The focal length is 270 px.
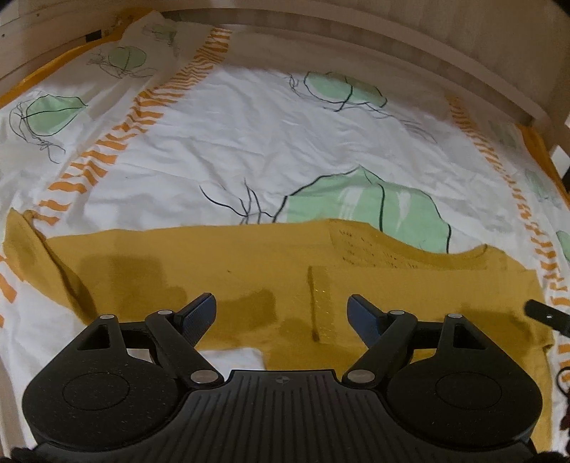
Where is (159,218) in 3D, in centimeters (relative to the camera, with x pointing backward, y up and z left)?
(-26.0, 2.2, 12.9)

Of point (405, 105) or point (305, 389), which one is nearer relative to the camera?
point (305, 389)

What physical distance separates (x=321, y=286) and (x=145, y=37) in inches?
31.05

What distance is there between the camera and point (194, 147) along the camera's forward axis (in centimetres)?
34.2

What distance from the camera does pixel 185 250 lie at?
234 millimetres

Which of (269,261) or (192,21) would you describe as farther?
(192,21)

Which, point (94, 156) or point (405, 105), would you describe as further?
point (405, 105)

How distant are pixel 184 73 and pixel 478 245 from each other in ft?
2.264

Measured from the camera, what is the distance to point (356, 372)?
0.063 meters

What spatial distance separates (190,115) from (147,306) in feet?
1.115

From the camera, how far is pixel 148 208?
10.45 inches

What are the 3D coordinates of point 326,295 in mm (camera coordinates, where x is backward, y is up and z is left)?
(-230, -50, -39)

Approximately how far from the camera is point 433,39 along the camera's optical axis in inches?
23.74

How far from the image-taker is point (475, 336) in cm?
7.0

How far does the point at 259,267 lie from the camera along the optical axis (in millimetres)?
238

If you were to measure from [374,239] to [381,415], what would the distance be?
0.831ft

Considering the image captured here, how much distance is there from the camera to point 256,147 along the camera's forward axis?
1.197ft

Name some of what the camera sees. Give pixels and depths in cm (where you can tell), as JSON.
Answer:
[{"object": "sheet", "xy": [249, 142], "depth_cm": 37.0}, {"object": "pale wooden bed rail", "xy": [392, 46], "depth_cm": 69.5}, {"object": "sleeve", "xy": [21, 246]}, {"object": "mustard-yellow small garment", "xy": [249, 271], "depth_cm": 23.3}]
